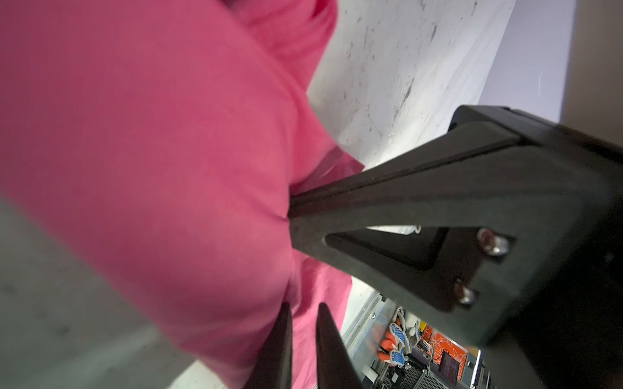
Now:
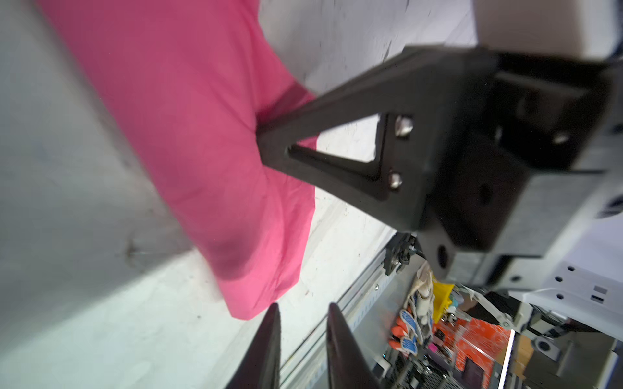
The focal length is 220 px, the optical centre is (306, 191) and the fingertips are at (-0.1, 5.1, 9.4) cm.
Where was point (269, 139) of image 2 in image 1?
[304, 224]
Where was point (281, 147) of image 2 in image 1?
[318, 234]
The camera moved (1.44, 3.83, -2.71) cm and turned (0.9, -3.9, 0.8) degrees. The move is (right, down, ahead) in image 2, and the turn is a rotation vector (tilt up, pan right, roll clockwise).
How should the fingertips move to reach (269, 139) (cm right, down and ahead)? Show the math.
In image 1: (304, 224)
Lens distortion: small
Without the rotation = (304, 224) rotated by (-0.9, 3.9, -0.8) degrees = (319, 228)
Disparity in y = 228 - 139 = 89 px
Pixels from centre = 228 - 191 = 37 px
Depth = (focal length × move down - pixels from centre × move ahead) / disparity = (220 × 3.83 - 37 × (-2.71)) / 89 = (842.6 - (-100.27)) / 89 = 942.87 / 89 = 10.6 cm
Right of the camera ≈ -1.8 cm
Down from the camera ≈ -2.3 cm
Offset = (right, down, depth) - fingertips = (-1.8, -2.3, 10.6) - (-0.1, 5.1, 9.4) = (-1.7, -7.4, 1.2) cm
If I closed now, would that point be between the fingertips? no
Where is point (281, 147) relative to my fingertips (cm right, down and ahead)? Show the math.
In image 1: (318, 234)
Lens distortion: small
Without the rotation = (318, 234) rotated by (-0.9, 3.9, -0.8) degrees = (334, 238)
Disparity in y = 238 - 147 = 91 px
Pixels from centre = 238 - 191 = 47 px
Depth = (focal length × move down - pixels from centre × move ahead) / disparity = (220 × 3.83 - 47 × (-2.71)) / 91 = (842.6 - (-127.37)) / 91 = 969.97 / 91 = 10.7 cm
Right of the camera = (x - centre x) × depth / focal length = (281 - 306) × 10.7 / 220 = -1.2 cm
Down from the camera = (y - centre y) × depth / focal length = (147 - 191) × 10.7 / 220 = -2.1 cm
Offset = (right, down, depth) - fingertips = (-1.2, -2.1, 10.7) - (-0.1, 5.1, 9.4) = (-1.1, -7.2, 1.3) cm
If I closed now, would that point be between the fingertips? no
